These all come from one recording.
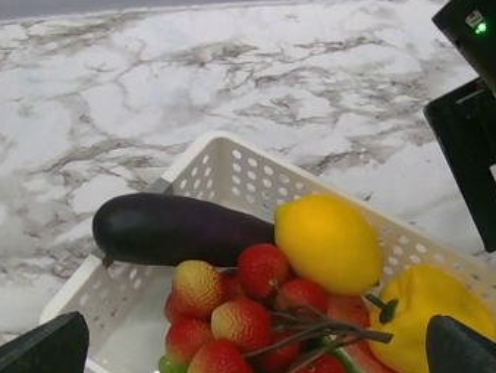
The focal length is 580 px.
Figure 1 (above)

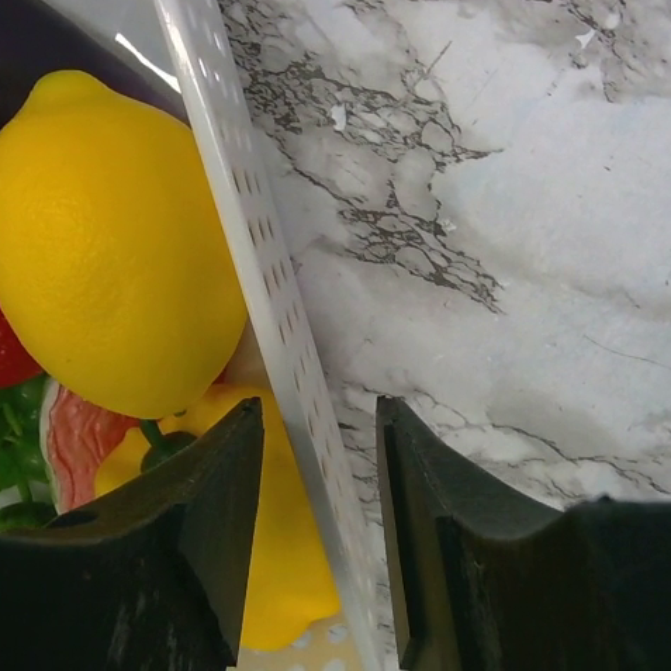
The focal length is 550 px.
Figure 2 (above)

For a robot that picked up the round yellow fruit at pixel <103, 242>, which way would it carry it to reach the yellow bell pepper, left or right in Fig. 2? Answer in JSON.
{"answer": "right"}
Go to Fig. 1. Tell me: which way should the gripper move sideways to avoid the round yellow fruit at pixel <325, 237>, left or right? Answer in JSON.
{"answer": "left"}
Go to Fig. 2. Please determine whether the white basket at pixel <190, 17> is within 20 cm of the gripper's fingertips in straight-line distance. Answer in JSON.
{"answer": true}
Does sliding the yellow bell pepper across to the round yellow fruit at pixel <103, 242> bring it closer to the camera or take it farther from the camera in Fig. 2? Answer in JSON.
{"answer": "closer"}
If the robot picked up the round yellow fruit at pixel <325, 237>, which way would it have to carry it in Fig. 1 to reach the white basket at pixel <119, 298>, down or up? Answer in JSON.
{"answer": "down"}
